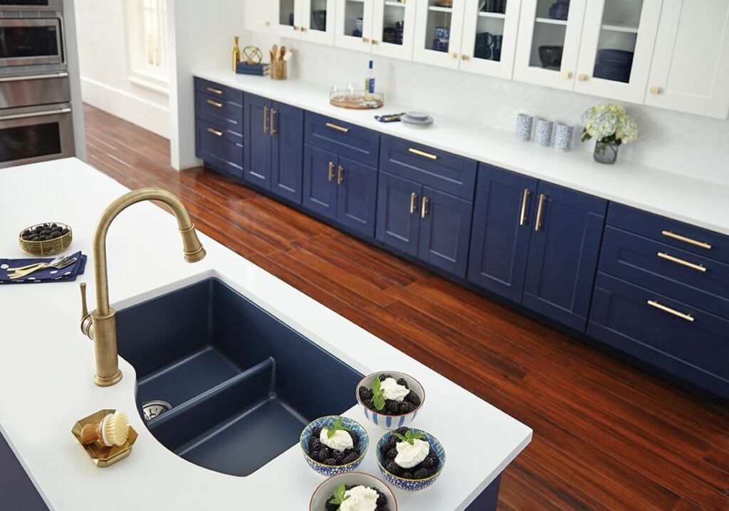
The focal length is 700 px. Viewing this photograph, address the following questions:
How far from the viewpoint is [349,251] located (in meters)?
4.73

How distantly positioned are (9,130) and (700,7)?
14.5 ft

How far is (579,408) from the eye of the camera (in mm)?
3240

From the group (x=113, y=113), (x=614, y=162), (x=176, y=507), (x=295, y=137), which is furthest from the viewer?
(x=113, y=113)

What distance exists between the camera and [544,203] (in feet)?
12.1

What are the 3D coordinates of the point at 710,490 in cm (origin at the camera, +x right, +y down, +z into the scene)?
(137, 93, 278)

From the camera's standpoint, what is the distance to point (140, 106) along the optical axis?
753 centimetres

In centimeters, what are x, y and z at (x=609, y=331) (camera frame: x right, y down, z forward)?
(125, 39, 358)

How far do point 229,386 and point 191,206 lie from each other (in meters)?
3.52

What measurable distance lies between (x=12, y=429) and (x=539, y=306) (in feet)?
9.43

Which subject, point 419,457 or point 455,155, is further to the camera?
point 455,155

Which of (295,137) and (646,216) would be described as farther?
(295,137)

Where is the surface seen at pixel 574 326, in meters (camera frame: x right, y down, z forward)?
(1.12, 0.37, 3.73)

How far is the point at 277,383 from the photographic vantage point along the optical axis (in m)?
2.19

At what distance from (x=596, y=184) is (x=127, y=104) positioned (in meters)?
5.83

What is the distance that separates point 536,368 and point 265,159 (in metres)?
2.82

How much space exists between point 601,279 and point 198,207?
121 inches

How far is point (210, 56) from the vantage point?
5.86m

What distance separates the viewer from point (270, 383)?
2.19m

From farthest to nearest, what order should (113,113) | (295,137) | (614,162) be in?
(113,113) → (295,137) → (614,162)

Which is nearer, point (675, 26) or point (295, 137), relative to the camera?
point (675, 26)

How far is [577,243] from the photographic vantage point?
11.8 feet

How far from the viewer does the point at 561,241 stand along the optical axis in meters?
3.66
